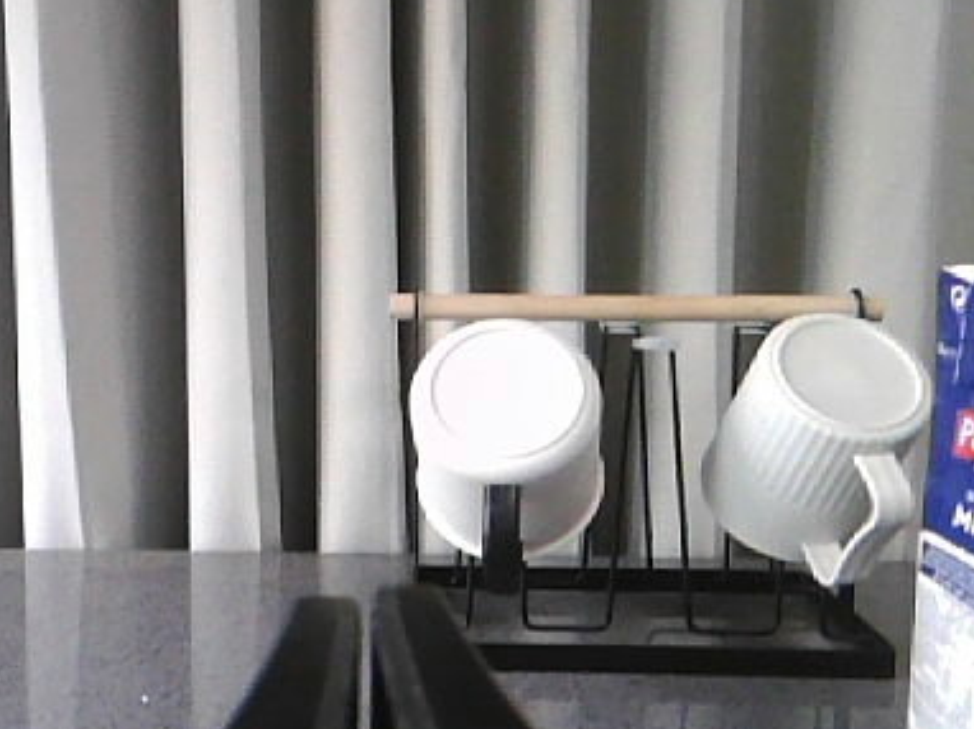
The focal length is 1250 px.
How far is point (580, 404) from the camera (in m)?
0.547
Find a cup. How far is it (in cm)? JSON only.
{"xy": [806, 485], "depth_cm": 55.7}
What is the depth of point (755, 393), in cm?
56.5
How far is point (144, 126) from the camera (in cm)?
78.9
